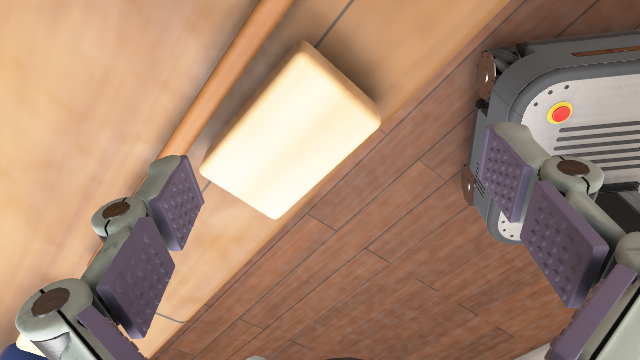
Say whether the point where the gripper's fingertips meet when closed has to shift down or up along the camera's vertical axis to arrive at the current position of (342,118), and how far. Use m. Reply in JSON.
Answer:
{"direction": "up", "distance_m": 0.021}

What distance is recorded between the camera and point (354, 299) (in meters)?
1.477

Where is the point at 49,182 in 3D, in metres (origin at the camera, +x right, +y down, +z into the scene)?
(-0.152, 0.001, 0.209)

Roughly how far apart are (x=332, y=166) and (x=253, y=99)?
4.8 cm

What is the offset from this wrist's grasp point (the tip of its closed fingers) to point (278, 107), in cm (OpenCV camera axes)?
(-2.4, -2.5, 2.1)

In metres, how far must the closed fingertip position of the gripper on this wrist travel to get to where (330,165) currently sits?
0.039

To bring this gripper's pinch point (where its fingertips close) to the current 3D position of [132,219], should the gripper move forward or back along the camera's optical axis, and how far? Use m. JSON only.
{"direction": "back", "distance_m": 0.033}

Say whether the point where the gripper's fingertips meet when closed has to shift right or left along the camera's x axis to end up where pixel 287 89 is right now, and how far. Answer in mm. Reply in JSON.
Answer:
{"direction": "left", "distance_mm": 19}

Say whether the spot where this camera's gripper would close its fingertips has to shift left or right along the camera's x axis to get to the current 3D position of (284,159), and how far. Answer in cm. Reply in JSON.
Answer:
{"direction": "left", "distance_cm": 2.3}

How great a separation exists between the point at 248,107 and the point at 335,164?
48 mm

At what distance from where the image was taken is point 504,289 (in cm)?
145.3

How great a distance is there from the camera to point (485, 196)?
0.923m

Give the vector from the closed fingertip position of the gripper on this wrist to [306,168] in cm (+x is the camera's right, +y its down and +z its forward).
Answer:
(-1.2, 0.0, 3.9)

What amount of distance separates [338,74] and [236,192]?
0.076 meters

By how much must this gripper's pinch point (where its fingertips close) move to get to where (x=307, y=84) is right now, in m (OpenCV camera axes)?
(-0.011, -0.034, 0.015)

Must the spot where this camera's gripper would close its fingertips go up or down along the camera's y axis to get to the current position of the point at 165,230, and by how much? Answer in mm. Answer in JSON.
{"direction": "down", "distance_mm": 22}

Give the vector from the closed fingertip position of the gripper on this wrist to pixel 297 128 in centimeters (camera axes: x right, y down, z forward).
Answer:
(-1.6, -1.7, 2.7)

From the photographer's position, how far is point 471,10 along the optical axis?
159mm

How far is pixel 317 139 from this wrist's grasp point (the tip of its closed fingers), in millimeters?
33

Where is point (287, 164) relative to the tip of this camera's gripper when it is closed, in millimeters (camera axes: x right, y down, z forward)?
(-21, -1, 38)
